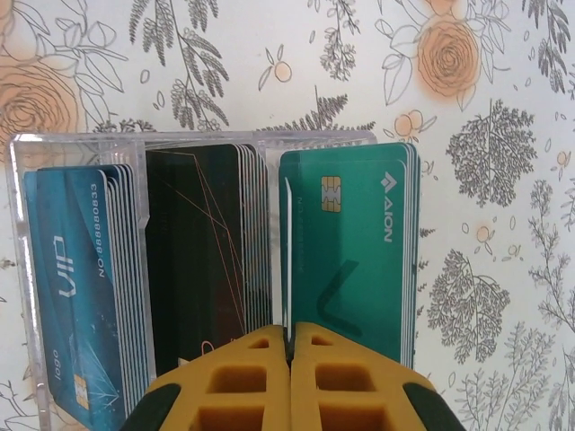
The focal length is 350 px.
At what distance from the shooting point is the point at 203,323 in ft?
0.349

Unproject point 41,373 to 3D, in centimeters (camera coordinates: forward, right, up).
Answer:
(14.2, -10.0, -6.4)

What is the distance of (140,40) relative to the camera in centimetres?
13.9

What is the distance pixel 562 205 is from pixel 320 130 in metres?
0.169

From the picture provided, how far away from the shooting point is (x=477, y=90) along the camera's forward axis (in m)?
0.190

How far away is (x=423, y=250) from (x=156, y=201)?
0.465ft

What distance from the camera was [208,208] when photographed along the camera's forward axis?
3.89 inches

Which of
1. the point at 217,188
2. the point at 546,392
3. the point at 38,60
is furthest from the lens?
the point at 546,392

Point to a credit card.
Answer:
[287,251]

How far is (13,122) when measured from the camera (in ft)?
0.426

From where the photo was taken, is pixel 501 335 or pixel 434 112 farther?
pixel 501 335

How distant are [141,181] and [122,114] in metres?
0.057

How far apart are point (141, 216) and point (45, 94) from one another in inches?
2.96

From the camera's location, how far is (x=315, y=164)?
92mm

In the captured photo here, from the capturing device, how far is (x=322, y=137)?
16.6 cm

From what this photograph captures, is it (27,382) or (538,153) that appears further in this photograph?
(538,153)

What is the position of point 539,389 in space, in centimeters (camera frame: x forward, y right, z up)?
(23.3, 16.7, -11.6)

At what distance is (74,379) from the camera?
122 mm
